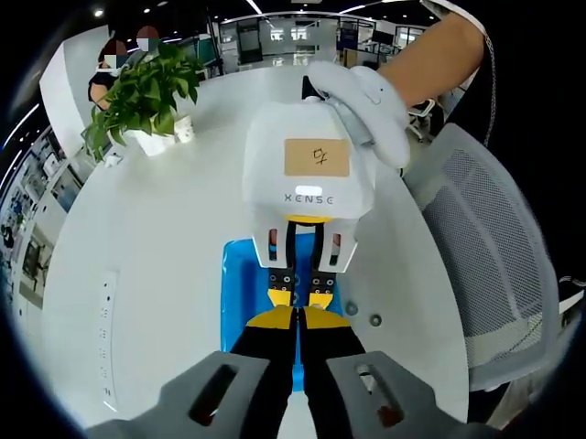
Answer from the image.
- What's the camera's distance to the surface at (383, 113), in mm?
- 60mm
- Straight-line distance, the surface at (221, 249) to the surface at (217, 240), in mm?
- 18mm
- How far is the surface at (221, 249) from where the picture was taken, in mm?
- 268mm
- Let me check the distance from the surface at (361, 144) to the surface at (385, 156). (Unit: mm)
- 12mm
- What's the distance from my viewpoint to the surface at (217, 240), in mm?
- 277mm
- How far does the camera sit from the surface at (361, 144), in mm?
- 77mm
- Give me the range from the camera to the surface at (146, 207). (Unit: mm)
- 328mm
